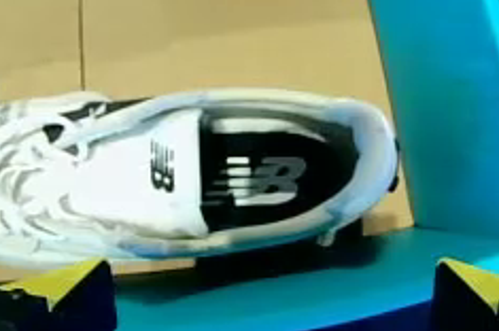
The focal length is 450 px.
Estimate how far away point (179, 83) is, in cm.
29.5
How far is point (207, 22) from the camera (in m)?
0.30
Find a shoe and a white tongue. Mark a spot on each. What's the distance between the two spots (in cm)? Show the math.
Shoe: pixel (194, 175), depth: about 17.6 cm
White tongue: pixel (139, 181), depth: about 18.1 cm
Difference across the image: about 2.5 cm
Depth difference = 18.1 - 17.6 = 0.5 cm
Distance = sqrt(difference across the image^2 + depth difference^2) = sqrt(2.5^2 + 0.5^2) = 2.5 cm
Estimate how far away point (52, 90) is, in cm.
28.6
